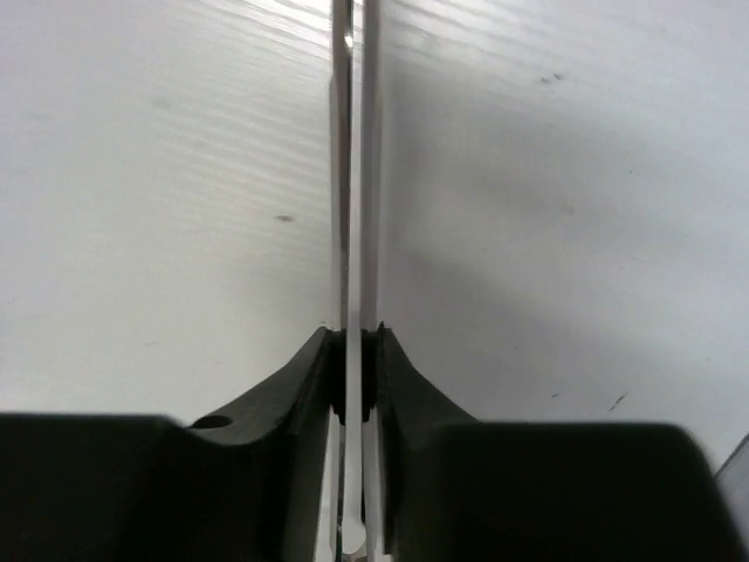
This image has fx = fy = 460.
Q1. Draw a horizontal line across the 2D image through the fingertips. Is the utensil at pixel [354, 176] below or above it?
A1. In the 2D image, the utensil at pixel [354, 176] is above the fingertips.

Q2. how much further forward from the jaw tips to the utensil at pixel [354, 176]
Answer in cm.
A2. Projected onto the approach axis, the distance from the fingertips to the utensil at pixel [354, 176] comes to 3.6cm.

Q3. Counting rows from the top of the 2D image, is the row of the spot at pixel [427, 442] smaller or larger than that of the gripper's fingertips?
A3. The row number is larger for the spot at pixel [427, 442].

